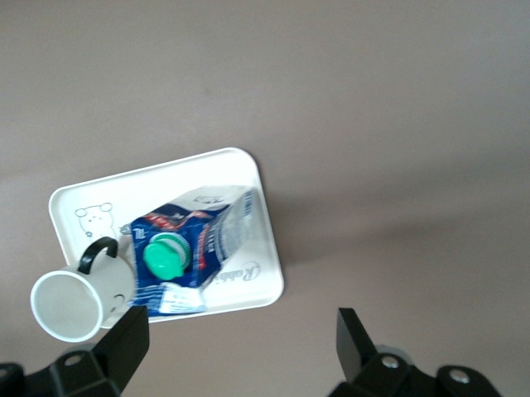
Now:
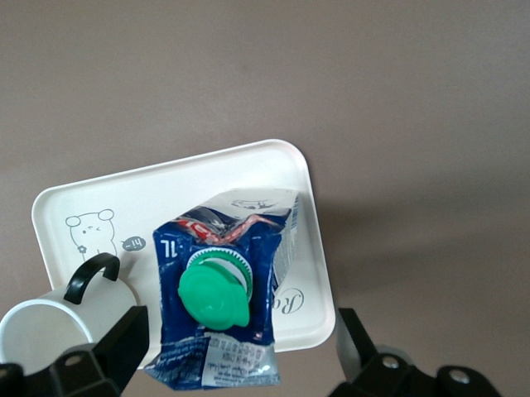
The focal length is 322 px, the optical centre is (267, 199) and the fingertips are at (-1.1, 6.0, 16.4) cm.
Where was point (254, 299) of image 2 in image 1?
[191, 262]
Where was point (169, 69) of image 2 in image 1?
[148, 93]
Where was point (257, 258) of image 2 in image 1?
[192, 238]
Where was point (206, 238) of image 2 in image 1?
[163, 227]
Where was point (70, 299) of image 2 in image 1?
[82, 271]
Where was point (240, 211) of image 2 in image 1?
[197, 206]
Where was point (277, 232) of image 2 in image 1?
[203, 223]
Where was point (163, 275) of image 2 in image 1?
[136, 249]
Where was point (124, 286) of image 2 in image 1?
[122, 261]
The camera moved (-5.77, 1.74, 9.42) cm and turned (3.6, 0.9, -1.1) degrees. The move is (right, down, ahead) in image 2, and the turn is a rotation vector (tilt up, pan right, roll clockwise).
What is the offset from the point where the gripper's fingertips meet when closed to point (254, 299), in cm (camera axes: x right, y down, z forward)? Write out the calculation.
Match in image 1: (191, 262)
Lens distortion: small
Without the rotation = (191, 262) rotated by (-3.6, -0.9, 1.1) degrees = (183, 282)
Shift in x = 183 − 254 = -71 px
Pixels from centre = 183 − 267 = -84 px
Depth = (focal length × move right − pixels from centre × move ahead) ÷ shift = (322 × (-5.77) − (-84) × 9.42) ÷ (-71) = (-1857.94 − (-791.28)) ÷ (-71) = -1066.66 ÷ (-71) = 15.0 cm
Right of the camera = (x − centre x) × depth ÷ focal length = (254 − 267) × 15.0 ÷ 322 = -0.6 cm
Down from the camera = (y − centre y) × depth ÷ focal length = (299 − 199) × 15.0 ÷ 322 = 4.7 cm
Offset = (right, down, depth) − fingertips = (-0.6, 4.7, 15.0) − (-1.1, 6.0, 16.4) = (0.5, -1.3, -1.4) cm
Between the fingers? maybe
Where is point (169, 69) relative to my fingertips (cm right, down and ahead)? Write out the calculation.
Match in image 1: (148, 93)
Lens distortion: small
Without the rotation = (148, 93) rotated by (-3.6, -0.9, 1.1) degrees = (146, 112)
Shift in y = 112 − 69 = 43 px
Pixels from centre = 112 − 199 = -87 px
Depth = (focal length × move down − pixels from centre × move ahead) ÷ shift = (322 × 1.74 − (-87) × 9.42) ÷ 43 = (560.28 − (-819.54)) ÷ 43 = 1379.82 ÷ 43 = 32.1 cm
Right of the camera = (x − centre x) × depth ÷ focal length = (169 − 267) × 32.1 ÷ 322 = -9.8 cm
Down from the camera = (y − centre y) × depth ÷ focal length = (69 − 199) × 32.1 ÷ 322 = -13.0 cm
Offset = (right, down, depth) − fingertips = (-9.8, -13.0, 32.1) − (-1.1, 6.0, 16.4) = (-8.7, -19.0, 15.7) cm
Between the fingers? no
